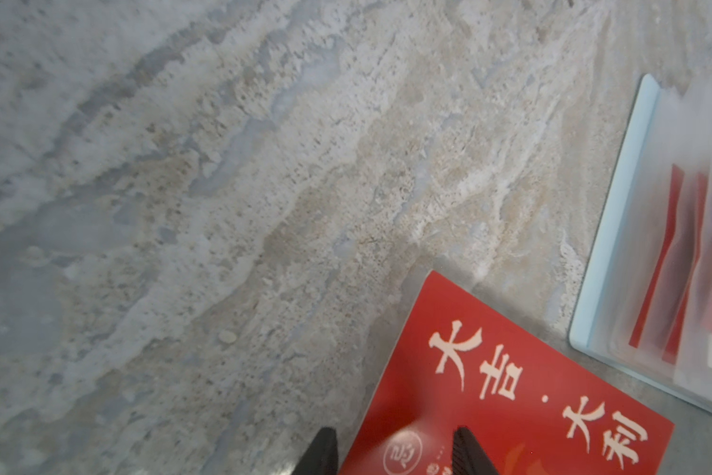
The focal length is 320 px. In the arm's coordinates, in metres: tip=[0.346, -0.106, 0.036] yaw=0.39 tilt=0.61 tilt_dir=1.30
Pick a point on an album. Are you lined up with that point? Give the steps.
Album: at (603, 273)
Going straight down, the gripper lands at: (386, 425)
Error right in the image ~ 0.125 m
Error up in the image ~ 0.043 m
Image right, in the arm's axes = (cos(yaw), sin(yaw)) = (cos(0.39), sin(0.39)) = (0.925, 0.380)
Image up, in the arm's axes = (-sin(yaw), cos(yaw)) = (-0.380, 0.925)
Move = error right * image right + error up * image up = 0.125 * (0.925, 0.380) + 0.043 * (-0.380, 0.925) = (0.099, 0.087) m
New position = tip + move = (0.346, -0.106) + (0.099, 0.087) = (0.445, -0.019) m
Distance to move = sqrt(0.099**2 + 0.087**2) = 0.132 m
Lined up (within 0.02 m)? 0.132 >= 0.02, so no
